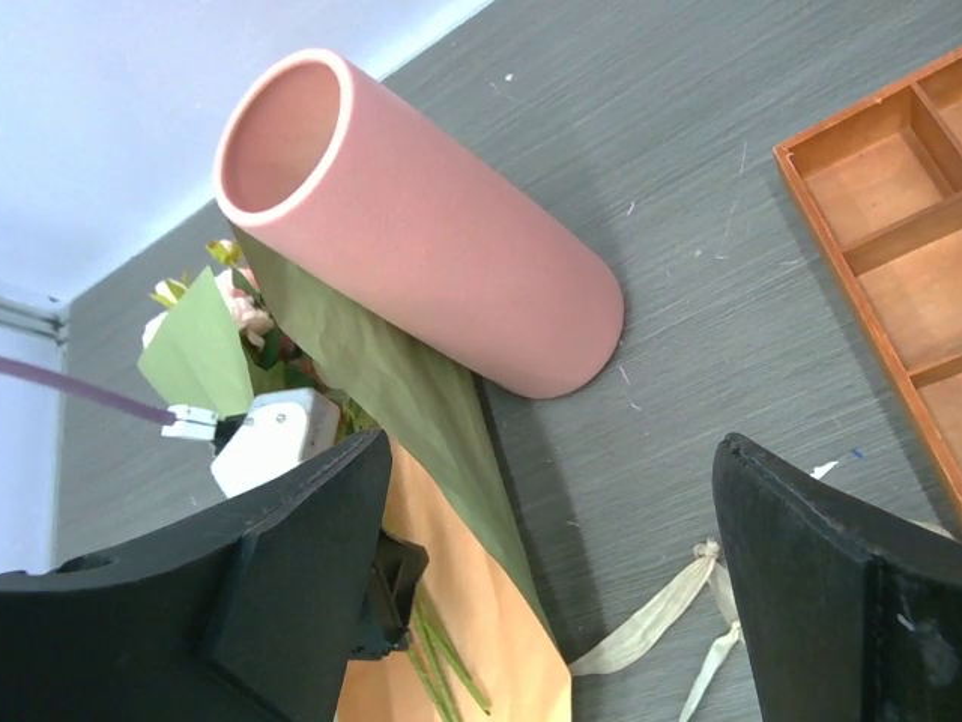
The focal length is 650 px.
L/R offset to the vase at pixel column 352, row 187 from the tips? Spell it out.

eight centimetres left

What is the projected distance from the fingertips to the vase along the approach direction? Spell it out.

fifteen centimetres

